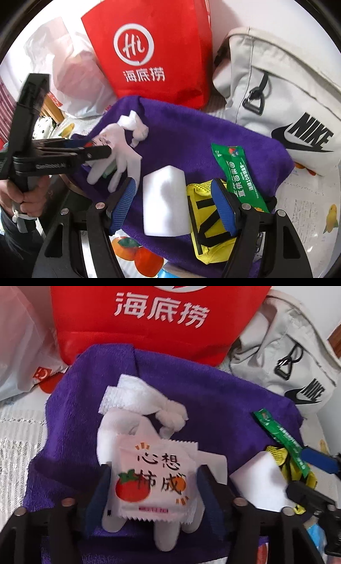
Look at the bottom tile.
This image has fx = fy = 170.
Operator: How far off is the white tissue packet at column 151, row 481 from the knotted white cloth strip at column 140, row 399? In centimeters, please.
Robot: About 8.7 cm.
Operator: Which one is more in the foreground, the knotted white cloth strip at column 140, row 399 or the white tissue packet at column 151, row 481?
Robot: The white tissue packet.
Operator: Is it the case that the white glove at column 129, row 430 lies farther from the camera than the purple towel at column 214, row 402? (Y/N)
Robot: N.
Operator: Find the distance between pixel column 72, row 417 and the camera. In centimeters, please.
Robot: About 12.6 cm.
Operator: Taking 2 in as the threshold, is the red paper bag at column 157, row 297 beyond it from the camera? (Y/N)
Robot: Y.
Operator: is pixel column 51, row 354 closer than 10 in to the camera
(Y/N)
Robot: Y.
